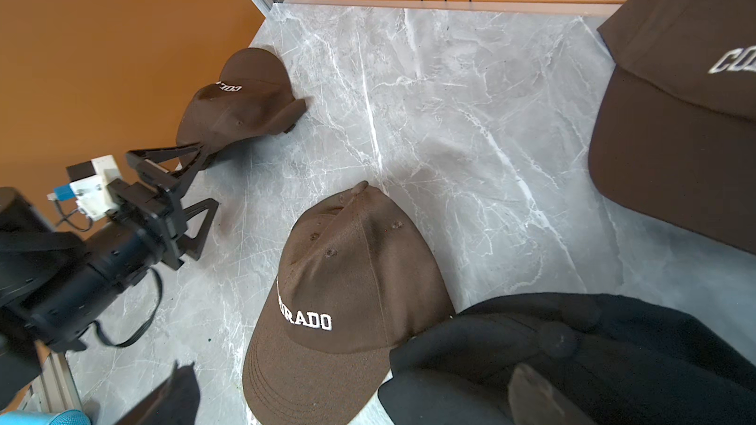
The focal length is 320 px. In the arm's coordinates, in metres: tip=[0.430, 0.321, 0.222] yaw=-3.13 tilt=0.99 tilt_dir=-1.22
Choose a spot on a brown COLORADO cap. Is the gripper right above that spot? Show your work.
Brown COLORADO cap: at (702, 154)
Going straight down, the gripper lands at: (468, 372)
Gap right in the image ≈ 0.174 m
Gap up in the image ≈ 0.124 m
Image right, in the arm's axes = (cos(yaw), sin(yaw)) = (cos(-3.13), sin(-3.13)) = (-1.000, -0.012)
Image up, in the arm's axes = (-sin(yaw), cos(yaw)) = (0.012, -1.000)
Move = gap right × image right + gap up × image up = 0.174 × (-1.000, -0.012) + 0.124 × (0.012, -1.000) = (-0.173, -0.126) m
Goal = tip + move = (0.430, 0.321) + (-0.173, -0.126) = (0.257, 0.195) m
Distance to move = √((-0.173)² + (-0.126)²) = 0.214 m
Lined up (within 0.02 m)? 0.214 ≥ 0.02, so no
